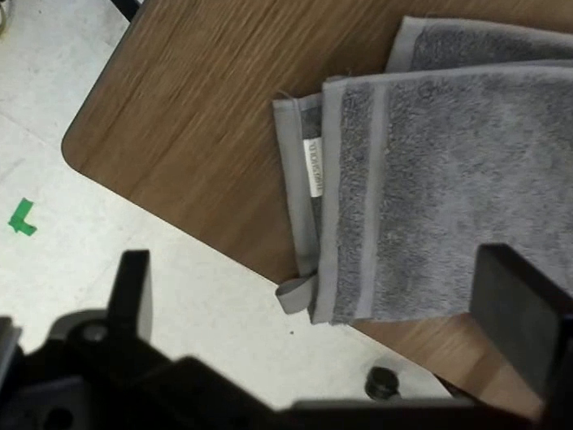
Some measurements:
**please estimate depth for point (466,232)
No need to be exact.**
410 millimetres

**Where in the image do you see the table, and how far from the camera (in mm)? Write "absent" for anything that's not in the picture.**
(198,73), 346 millimetres

**Taking 200 millimetres as the threshold, is point (332,413) beyond it from the camera?**
no

